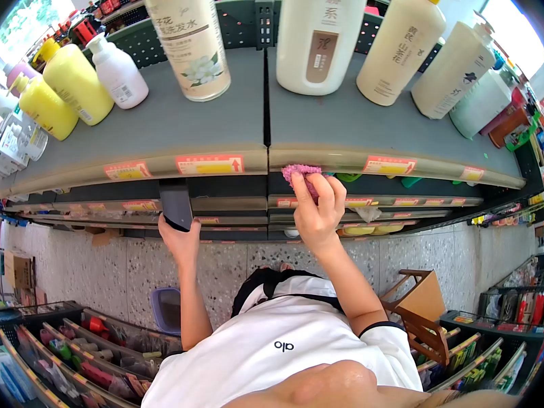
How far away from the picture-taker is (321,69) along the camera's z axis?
0.761 feet

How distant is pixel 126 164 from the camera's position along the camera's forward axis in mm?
262

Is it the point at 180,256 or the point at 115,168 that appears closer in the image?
the point at 115,168

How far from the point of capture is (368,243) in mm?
1490

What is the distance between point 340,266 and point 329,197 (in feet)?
0.488

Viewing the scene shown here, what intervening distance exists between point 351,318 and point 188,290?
0.348 meters

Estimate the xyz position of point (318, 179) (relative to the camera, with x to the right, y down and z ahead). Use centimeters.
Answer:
(6.1, -3.2, 26.6)

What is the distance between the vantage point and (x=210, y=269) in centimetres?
139.2

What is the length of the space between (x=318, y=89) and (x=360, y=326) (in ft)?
1.436

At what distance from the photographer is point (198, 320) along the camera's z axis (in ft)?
1.269

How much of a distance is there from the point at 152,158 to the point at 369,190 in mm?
493

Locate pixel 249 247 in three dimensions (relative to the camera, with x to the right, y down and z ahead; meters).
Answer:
(-0.159, 0.308, 1.444)

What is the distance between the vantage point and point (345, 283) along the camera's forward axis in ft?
1.125

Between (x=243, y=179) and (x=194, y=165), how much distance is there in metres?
0.232

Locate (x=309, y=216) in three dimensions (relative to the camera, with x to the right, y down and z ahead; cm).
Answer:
(5.0, 1.7, 27.9)

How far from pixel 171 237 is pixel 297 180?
30.2cm

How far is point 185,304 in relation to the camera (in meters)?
0.391

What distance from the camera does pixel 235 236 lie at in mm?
1251

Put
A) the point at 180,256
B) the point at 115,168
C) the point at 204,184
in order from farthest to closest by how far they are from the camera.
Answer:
the point at 204,184, the point at 180,256, the point at 115,168

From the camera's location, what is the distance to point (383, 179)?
521 millimetres

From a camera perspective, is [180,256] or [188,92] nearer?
[188,92]

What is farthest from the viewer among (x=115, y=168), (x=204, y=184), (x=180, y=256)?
(x=204, y=184)

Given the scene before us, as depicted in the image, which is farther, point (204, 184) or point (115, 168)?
point (204, 184)
